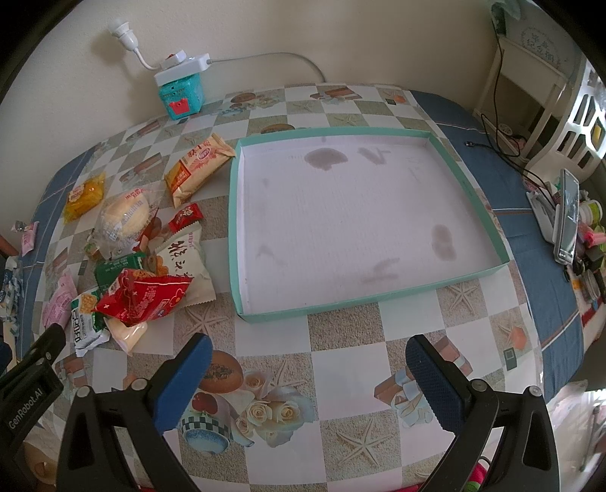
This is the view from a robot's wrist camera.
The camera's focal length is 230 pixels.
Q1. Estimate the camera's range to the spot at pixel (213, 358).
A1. 0.187 m

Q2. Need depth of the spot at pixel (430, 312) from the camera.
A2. 0.203 m

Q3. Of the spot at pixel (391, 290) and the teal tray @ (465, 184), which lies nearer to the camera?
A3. the spot at pixel (391, 290)

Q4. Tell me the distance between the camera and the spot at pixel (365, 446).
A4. 0.149 m

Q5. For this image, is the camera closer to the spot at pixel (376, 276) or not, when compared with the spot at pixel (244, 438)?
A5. no

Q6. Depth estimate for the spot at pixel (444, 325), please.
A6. 0.197 m

